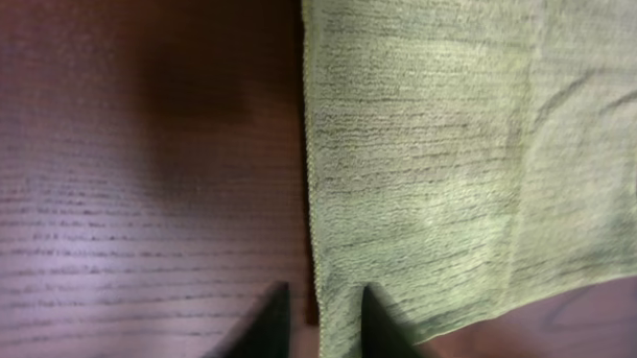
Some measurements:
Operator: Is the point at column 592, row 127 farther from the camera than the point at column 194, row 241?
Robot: Yep.
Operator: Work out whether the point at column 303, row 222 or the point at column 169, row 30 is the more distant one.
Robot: The point at column 303, row 222.
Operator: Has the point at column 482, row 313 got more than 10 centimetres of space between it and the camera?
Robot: Yep.
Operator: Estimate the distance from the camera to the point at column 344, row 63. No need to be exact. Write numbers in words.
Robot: Sixteen centimetres.
